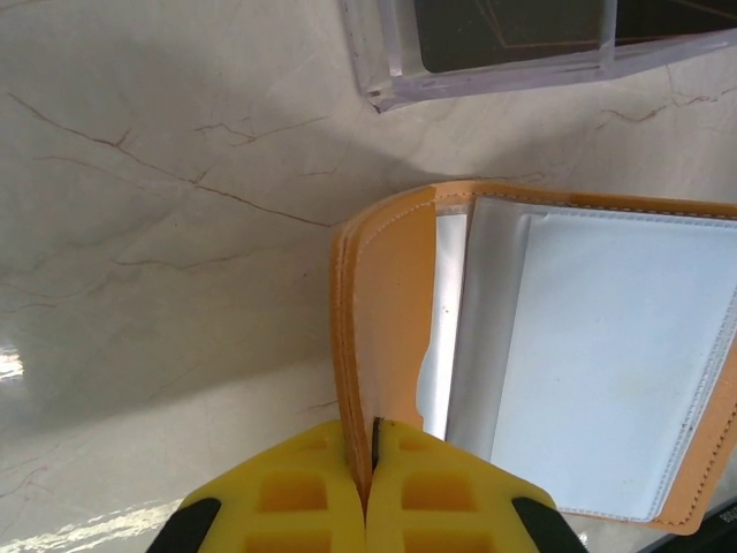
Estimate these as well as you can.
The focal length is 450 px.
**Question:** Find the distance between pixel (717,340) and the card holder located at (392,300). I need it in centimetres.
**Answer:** 8.7

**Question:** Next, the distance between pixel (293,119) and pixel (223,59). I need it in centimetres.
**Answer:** 1.7

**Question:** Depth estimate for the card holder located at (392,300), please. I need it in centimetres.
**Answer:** 9.8

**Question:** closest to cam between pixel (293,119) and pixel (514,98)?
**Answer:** pixel (293,119)

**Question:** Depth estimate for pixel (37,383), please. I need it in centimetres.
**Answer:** 8.8

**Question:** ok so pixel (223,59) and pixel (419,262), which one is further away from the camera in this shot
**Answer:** pixel (419,262)

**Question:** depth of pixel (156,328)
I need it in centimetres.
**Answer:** 9.5

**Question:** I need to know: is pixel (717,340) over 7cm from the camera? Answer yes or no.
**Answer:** yes

